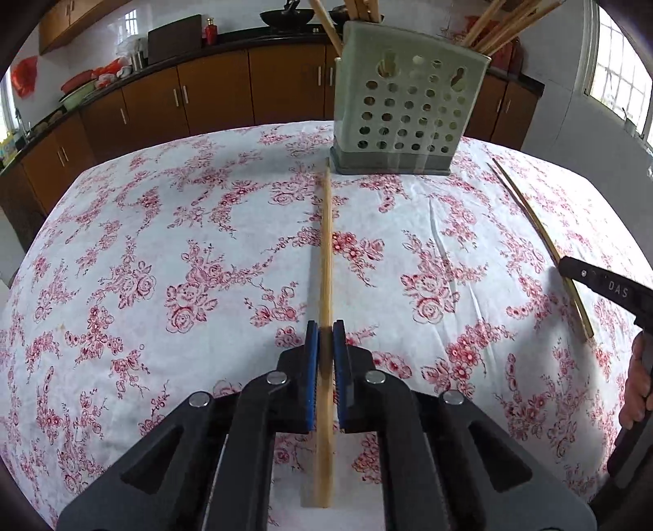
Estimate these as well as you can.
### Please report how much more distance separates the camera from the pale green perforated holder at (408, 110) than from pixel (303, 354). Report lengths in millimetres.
About 86 millimetres.

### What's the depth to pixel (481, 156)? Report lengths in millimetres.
About 299 millimetres.

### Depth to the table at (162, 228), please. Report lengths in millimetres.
About 180 millimetres.

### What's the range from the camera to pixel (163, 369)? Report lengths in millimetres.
About 112 millimetres.

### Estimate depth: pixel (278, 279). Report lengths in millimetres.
About 154 millimetres.

